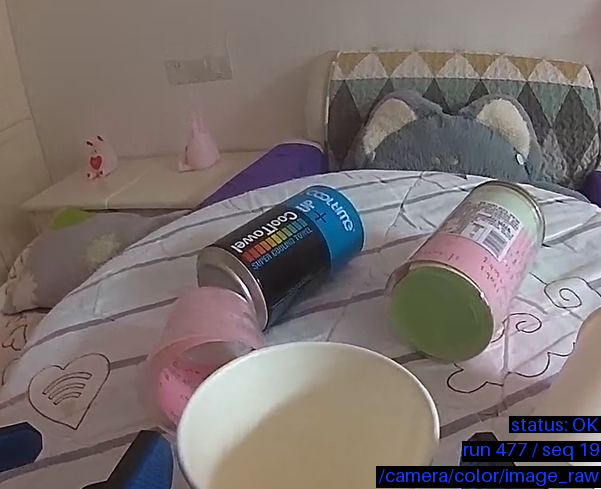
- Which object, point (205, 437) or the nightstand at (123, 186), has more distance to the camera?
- the nightstand at (123, 186)
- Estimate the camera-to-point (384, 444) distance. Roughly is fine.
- 14 cm
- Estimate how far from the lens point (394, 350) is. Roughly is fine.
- 28 cm
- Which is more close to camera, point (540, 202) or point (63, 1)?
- point (540, 202)
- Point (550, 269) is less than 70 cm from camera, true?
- yes
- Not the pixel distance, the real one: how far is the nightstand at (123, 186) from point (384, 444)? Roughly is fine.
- 146 cm
